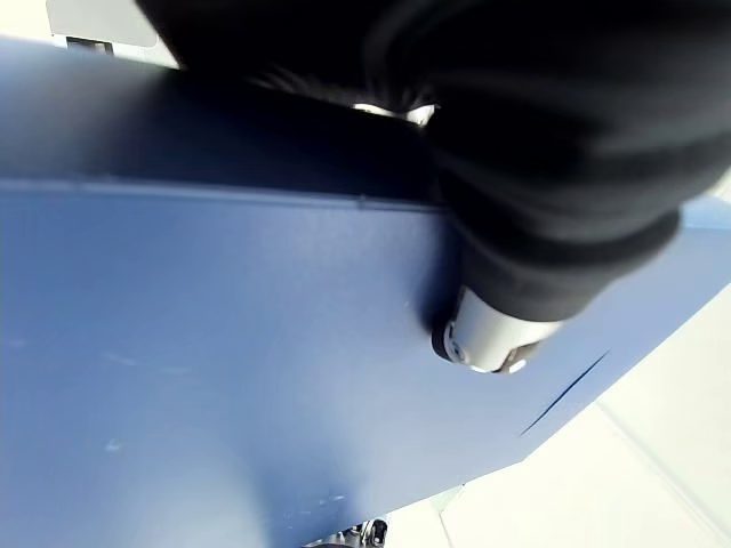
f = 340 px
Input: What's the z-distance of the spot at pixel (183,458) from the camera? Answer in a sentence.
Output: The distance from the camera to the spot at pixel (183,458) is 93 millimetres.
Input: What's the z-distance of the spot at pixel (623,368) from the camera? Answer in a sentence.
Output: The distance from the camera to the spot at pixel (623,368) is 189 millimetres.
Input: What's the z-distance of the spot at pixel (110,435) from the camera? Answer in a sentence.
Output: The distance from the camera to the spot at pixel (110,435) is 76 millimetres.
Input: What's the z-distance of the spot at pixel (398,296) from the camera? Answer in a sentence.
Output: The distance from the camera to the spot at pixel (398,296) is 79 millimetres.
Input: What's the z-distance of the spot at pixel (353,249) from the camera? Answer in a sentence.
Output: The distance from the camera to the spot at pixel (353,249) is 65 millimetres.
Input: What's the z-distance of the spot at pixel (70,414) from the camera? Answer in a sentence.
Output: The distance from the camera to the spot at pixel (70,414) is 68 millimetres.
Input: What's the distance to the spot at pixel (210,306) from the camera position? Answer in a sentence.
Output: The spot at pixel (210,306) appears at a camera distance of 63 millimetres.
